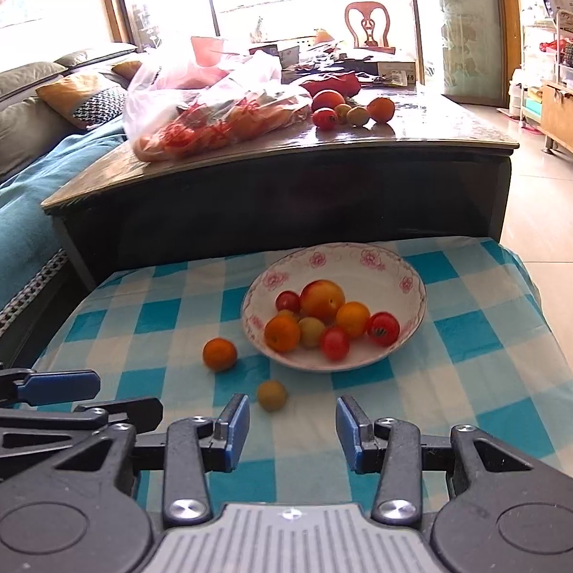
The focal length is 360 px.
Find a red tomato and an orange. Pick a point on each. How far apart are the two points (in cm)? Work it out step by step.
Red tomato: at (382, 327), depth ≈ 30.0 cm
Orange: at (219, 354), depth ≈ 33.2 cm
Gap across the image ≈ 14.8 cm
Depth gap = 33.2 - 30.0 = 3.2 cm
Straight-line distance = sqrt(gap across the image^2 + depth gap^2) = sqrt(14.8^2 + 3.2^2) = 15.1 cm
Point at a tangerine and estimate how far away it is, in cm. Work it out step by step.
Pixel: (281, 331)
Edges: (282, 315), (282, 352)
Span in pixels = 352 - 315 = 37 px
Physical span ≈ 3.3 cm
Distance from the camera = focal length * physical span / span in pixels = 360 * 3.3 / 37 = 32.1 cm
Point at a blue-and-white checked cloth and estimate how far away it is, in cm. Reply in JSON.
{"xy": [484, 360], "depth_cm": 29.2}
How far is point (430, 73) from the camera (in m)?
2.121
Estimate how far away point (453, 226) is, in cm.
41.9
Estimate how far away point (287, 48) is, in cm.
64.3
